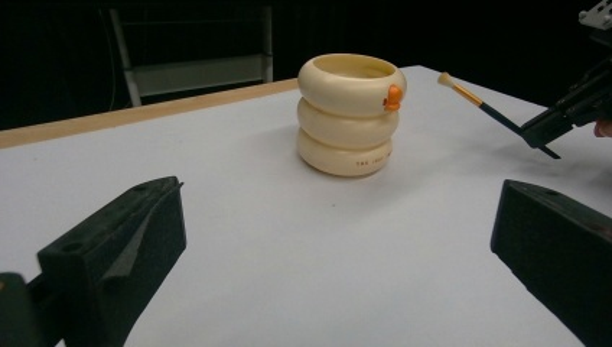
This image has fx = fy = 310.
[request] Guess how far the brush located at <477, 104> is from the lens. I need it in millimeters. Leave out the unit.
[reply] 339
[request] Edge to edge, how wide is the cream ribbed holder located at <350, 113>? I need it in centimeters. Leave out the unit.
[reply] 10
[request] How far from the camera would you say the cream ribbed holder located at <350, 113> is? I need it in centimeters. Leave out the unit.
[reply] 27
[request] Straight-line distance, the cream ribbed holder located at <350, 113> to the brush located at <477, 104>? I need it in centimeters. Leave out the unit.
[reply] 16
